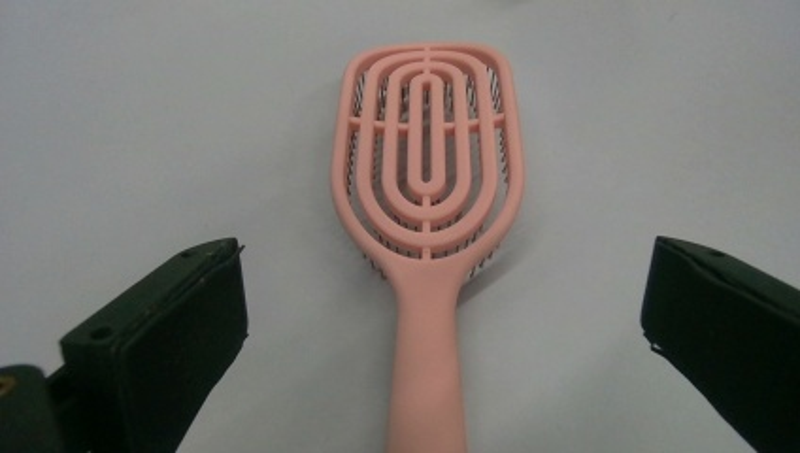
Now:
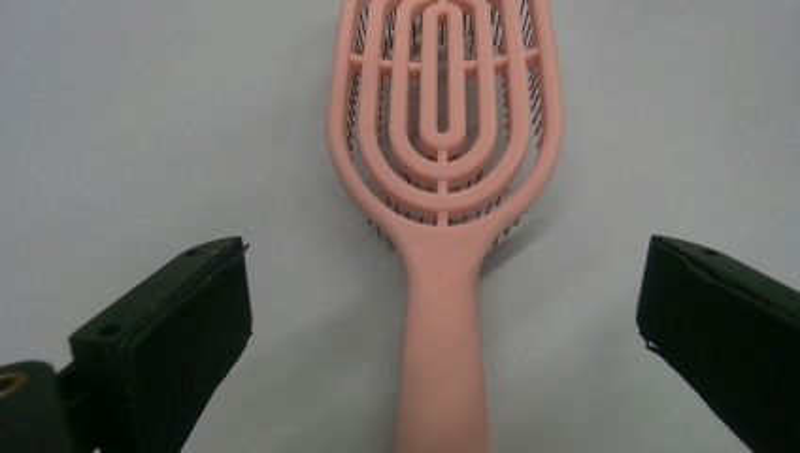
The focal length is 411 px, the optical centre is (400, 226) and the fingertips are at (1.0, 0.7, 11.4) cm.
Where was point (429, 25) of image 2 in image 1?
[415, 91]
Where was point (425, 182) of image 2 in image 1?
[412, 222]
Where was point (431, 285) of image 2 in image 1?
[416, 309]
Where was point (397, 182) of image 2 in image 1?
[388, 222]
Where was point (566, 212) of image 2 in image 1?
[534, 247]
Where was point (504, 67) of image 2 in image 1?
[477, 127]
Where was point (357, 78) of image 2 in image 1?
[355, 134]
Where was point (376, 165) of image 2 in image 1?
[370, 208]
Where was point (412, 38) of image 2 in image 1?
[401, 101]
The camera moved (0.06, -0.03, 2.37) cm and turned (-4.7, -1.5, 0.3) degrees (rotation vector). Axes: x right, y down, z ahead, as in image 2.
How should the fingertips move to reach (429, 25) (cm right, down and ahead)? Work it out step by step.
Same point in image 1: (415, 91)
Lens distortion: small
Corrected for the turn = (415, 91) rotated by (4.7, 1.5, -0.3) degrees = (426, 52)
Parallax in y = 52 - 25 = 27 px
Pixels from centre = 52 - 226 = -174 px
Depth = (focal length · move down - pixels from centre · move ahead) / parallax = (411 · (-0.03) - (-174) · 2.37) / 27 = (-12.33 - (-412.38)) / 27 = 400.05 / 27 = 14.8 cm
Right of the camera = (x - centre x) · depth / focal length = (429 - 400) · 14.8 / 411 = 1.0 cm
Down from the camera = (y - centre y) · depth / focal length = (25 - 226) · 14.8 / 411 = -7.2 cm
Offset = (right, down, depth) - fingertips = (1.0, -7.2, 14.8) - (1.0, 0.7, 11.4) = (0.0, -7.9, 3.4) cm
Between the fingers? no
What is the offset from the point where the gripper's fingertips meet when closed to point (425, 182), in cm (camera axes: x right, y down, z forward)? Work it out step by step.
Same point in image 1: (412, 222)
Lens distortion: small
Corrected for the turn = (412, 222) rotated by (4.7, 1.5, -0.3) degrees = (423, 188)
Parallax in y = 188 - 182 = 6 px, too small to triangulate
Depth by eye ≈ 12.7 cm
Right of the camera = (x - centre x) · depth / focal length = (425 - 400) · 12.7 / 411 = 0.8 cm
Down from the camera = (y - centre y) · depth / focal length = (182 - 226) · 12.7 / 411 = -1.4 cm
Offset = (right, down, depth) - fingertips = (0.8, -1.4, 12.7) - (1.0, 0.7, 11.4) = (-0.2, -2.1, 1.3) cm
Between the fingers? no
